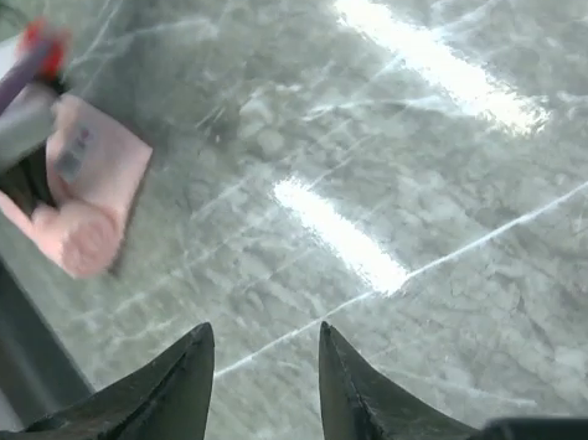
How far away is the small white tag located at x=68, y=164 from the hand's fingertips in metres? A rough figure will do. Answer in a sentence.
Distance from the claw tips to the small white tag located at x=68, y=164 is estimated at 0.35 metres.

